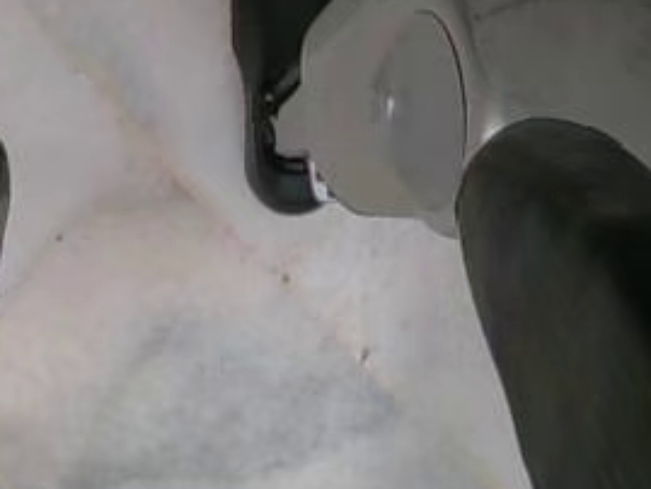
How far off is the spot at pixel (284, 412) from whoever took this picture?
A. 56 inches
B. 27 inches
B
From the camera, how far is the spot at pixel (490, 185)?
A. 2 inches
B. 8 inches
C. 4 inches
C
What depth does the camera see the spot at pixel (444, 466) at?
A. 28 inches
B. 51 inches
A
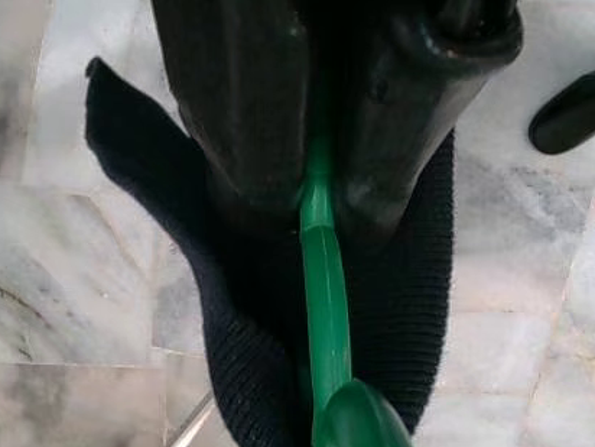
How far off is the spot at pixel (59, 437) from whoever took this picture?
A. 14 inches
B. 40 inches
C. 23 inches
B
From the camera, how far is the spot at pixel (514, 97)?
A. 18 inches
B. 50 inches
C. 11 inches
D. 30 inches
D
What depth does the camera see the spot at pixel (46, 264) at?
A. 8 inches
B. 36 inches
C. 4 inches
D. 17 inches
B
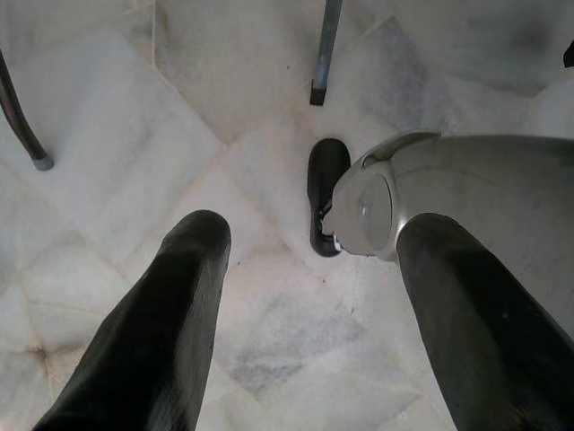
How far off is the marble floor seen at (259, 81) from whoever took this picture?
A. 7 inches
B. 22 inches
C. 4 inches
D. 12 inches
B
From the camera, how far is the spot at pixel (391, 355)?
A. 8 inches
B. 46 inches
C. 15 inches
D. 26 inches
D
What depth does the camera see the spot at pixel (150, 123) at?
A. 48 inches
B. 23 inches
B
